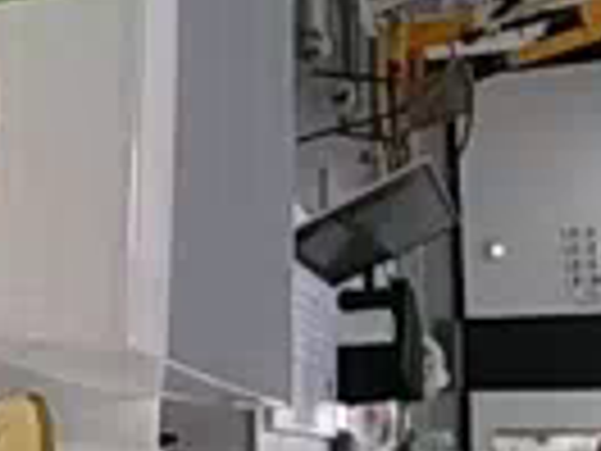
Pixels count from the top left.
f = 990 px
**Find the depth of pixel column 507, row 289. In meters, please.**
about 7.50 meters

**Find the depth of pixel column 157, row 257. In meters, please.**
about 0.64 meters

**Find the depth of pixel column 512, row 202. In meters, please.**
about 7.54 meters

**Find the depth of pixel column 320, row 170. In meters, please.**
about 4.59 meters

